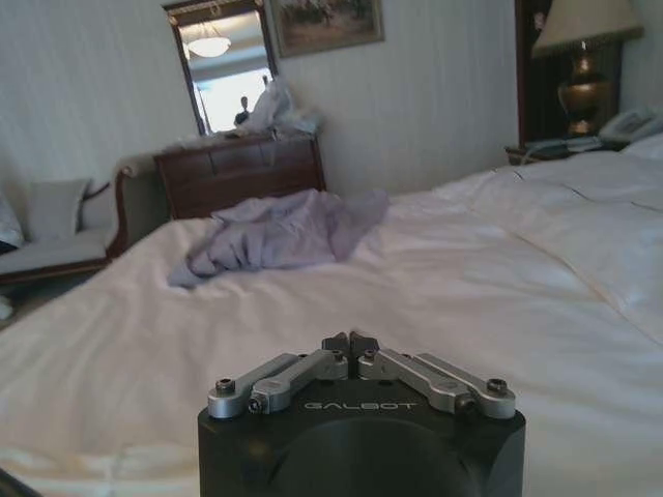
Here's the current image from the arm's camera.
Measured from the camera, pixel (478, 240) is 836 mm away.
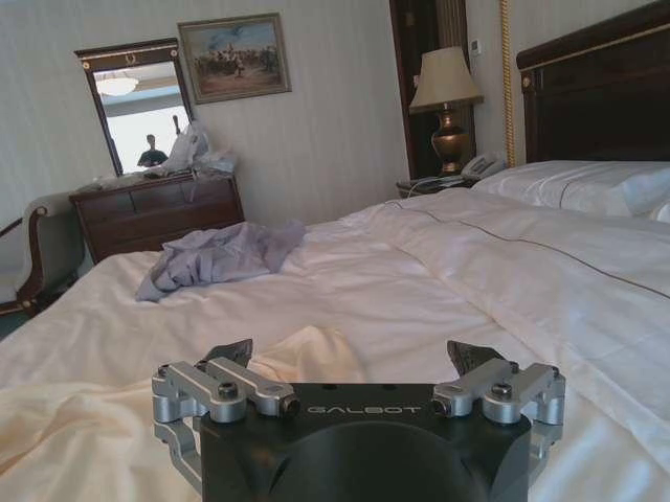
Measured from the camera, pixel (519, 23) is 2017 mm away.
